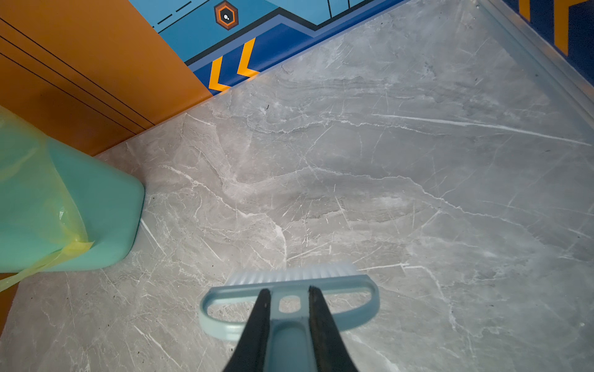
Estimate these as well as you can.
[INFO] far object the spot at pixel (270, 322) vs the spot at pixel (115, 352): The spot at pixel (115, 352).
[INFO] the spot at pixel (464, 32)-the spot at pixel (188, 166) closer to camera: The spot at pixel (464, 32).
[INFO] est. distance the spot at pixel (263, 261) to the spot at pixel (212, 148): 25 centimeters.
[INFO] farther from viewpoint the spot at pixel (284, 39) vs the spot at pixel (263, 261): The spot at pixel (284, 39).
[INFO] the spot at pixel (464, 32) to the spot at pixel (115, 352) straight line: 75 centimeters.
